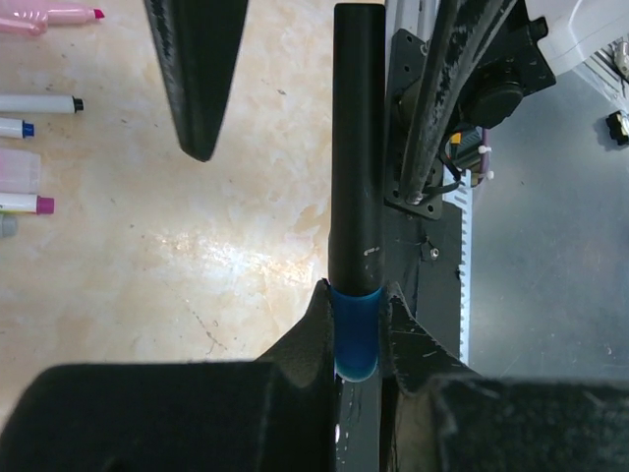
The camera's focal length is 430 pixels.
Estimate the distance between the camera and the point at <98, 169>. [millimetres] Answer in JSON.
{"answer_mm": 269}
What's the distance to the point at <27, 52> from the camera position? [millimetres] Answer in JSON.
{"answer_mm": 267}
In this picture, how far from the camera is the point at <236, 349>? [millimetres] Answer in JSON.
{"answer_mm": 281}
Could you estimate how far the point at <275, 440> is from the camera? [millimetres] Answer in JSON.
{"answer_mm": 47}
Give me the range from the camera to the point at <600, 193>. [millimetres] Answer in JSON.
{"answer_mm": 570}
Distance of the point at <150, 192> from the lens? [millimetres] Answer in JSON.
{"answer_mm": 281}
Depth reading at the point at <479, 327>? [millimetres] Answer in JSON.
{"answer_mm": 384}
